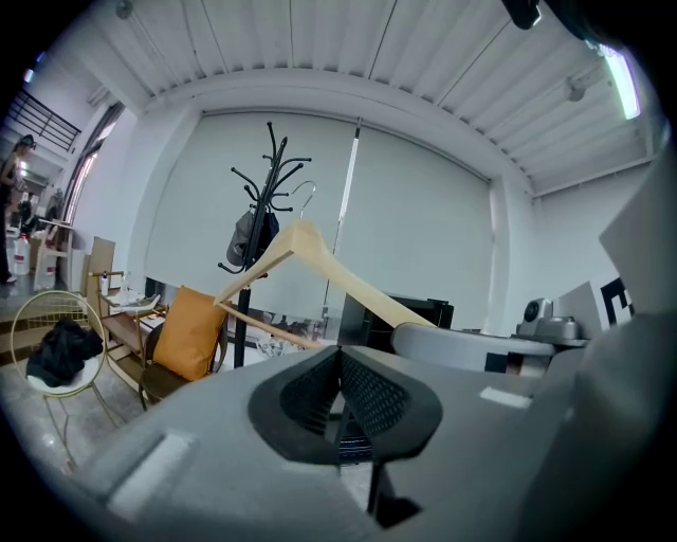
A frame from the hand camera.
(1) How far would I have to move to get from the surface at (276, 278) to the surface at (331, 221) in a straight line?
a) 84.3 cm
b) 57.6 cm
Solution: b
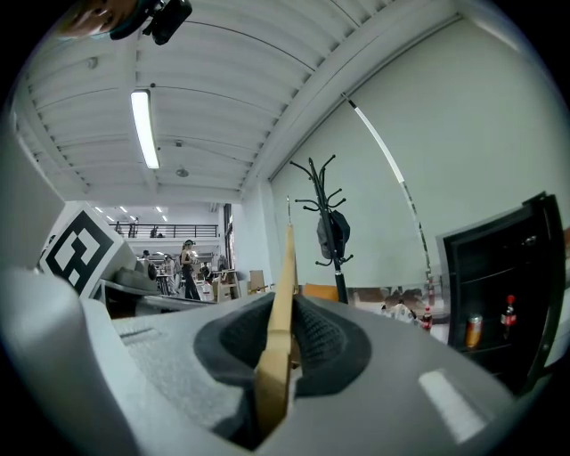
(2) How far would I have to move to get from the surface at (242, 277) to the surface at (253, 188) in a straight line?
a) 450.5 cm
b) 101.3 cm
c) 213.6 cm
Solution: c
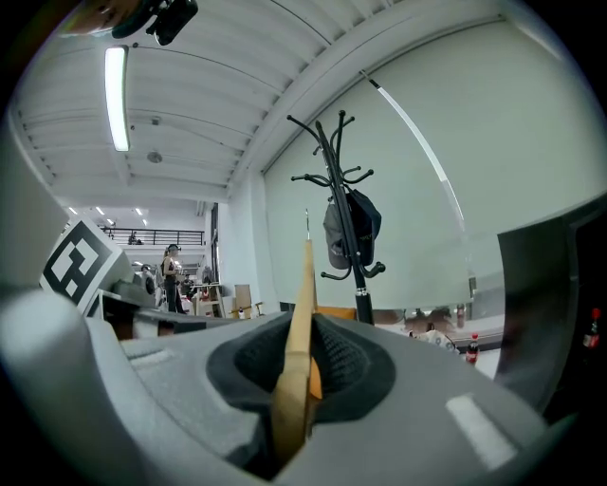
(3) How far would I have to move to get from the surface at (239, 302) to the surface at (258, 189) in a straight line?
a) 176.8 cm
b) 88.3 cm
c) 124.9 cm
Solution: a
